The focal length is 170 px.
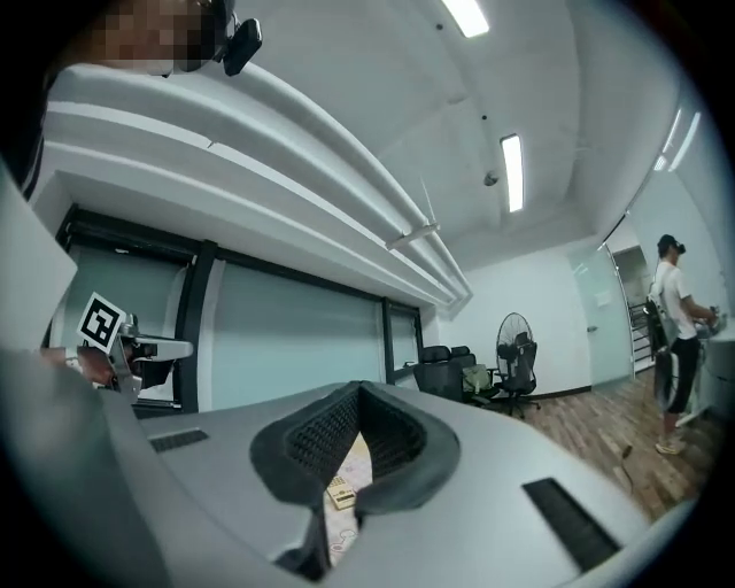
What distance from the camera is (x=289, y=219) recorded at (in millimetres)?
915

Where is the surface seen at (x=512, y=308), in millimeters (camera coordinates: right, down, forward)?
(2457, 235, 2409)

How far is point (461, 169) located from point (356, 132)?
57.42 inches

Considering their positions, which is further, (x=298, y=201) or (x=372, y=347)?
(x=372, y=347)

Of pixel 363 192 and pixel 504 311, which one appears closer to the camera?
pixel 363 192

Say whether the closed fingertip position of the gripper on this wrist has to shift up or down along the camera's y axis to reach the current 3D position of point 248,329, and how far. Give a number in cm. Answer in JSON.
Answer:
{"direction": "down", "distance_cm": 15.0}

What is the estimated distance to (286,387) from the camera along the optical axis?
97.8 centimetres

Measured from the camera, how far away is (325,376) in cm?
121.9

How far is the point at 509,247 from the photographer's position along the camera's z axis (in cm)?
260.3

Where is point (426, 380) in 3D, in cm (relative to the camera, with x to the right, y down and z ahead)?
(60.5, 86.9, 159.1)

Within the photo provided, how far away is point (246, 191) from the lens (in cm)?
70.2

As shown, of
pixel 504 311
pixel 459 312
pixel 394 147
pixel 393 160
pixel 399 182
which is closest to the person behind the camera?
pixel 394 147

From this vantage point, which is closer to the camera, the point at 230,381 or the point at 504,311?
the point at 230,381

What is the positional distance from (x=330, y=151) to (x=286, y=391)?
132.1 cm

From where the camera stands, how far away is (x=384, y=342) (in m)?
1.80

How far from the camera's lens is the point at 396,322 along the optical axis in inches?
83.71

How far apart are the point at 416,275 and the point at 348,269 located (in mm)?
985

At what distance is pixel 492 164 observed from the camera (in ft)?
5.63

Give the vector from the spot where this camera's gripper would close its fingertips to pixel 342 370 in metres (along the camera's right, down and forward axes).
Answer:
(-0.188, 0.574, 1.251)

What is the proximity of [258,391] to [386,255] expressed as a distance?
1363mm

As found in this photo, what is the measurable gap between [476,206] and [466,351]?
2.43m

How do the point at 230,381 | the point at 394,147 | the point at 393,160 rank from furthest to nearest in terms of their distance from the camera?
1. the point at 393,160
2. the point at 394,147
3. the point at 230,381

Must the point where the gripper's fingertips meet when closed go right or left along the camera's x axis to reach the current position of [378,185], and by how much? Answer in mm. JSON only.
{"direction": "right", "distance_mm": 66}

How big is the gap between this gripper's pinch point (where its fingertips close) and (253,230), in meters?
0.89

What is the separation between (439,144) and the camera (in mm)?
1555

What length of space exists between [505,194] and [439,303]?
2146mm

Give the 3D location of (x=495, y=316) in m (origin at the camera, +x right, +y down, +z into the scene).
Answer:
(2.221, 0.379, 2.578)
